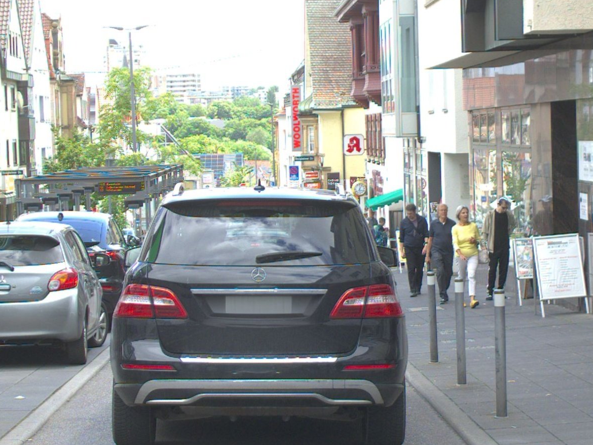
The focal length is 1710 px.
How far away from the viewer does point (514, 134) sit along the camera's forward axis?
31067mm

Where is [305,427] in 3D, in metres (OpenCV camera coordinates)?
(0.07, 1.51, 12.64)

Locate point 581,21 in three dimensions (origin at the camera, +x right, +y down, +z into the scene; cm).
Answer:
(362, -253, 2187)

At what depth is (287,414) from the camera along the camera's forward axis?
10.6 meters

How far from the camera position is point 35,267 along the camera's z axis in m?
17.3

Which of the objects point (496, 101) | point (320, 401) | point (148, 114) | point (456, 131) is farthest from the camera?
point (148, 114)

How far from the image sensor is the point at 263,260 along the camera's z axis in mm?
10445

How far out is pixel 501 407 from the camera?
533 inches

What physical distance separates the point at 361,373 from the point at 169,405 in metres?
1.26

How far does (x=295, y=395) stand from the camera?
10.2m

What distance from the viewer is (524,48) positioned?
85.4 feet

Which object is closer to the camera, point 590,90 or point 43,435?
point 43,435

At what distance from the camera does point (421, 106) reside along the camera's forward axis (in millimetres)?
45303

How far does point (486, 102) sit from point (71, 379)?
64.4ft

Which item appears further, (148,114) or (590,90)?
(148,114)

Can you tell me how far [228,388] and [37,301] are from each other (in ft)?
23.9

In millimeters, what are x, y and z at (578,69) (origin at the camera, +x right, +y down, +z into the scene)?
(3981, -2143, 24307)

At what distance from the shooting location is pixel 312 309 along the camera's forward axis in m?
10.4

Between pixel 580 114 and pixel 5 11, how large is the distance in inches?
2251

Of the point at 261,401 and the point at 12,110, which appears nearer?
the point at 261,401

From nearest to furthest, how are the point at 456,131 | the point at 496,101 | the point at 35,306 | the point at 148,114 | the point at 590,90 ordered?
the point at 35,306 < the point at 590,90 < the point at 496,101 < the point at 456,131 < the point at 148,114

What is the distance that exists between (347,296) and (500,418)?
9.42ft

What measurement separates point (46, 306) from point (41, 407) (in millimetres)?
3629
